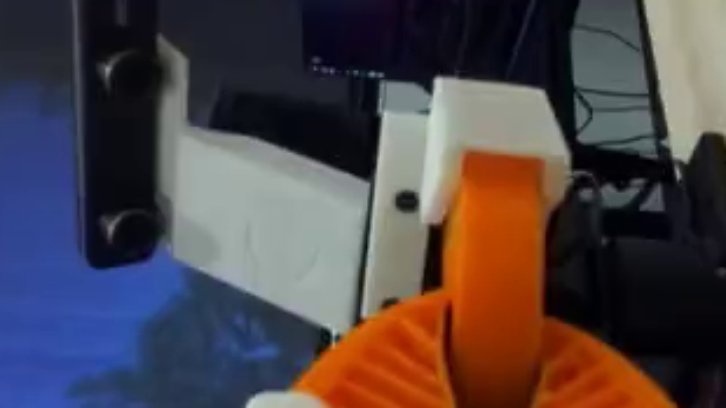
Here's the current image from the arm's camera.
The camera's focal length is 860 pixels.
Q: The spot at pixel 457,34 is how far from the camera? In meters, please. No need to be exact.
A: 1.1 m
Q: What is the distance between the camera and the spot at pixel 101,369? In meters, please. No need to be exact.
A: 2.4 m
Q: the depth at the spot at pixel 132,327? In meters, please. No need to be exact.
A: 2.5 m
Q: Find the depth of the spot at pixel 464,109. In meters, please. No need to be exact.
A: 0.2 m
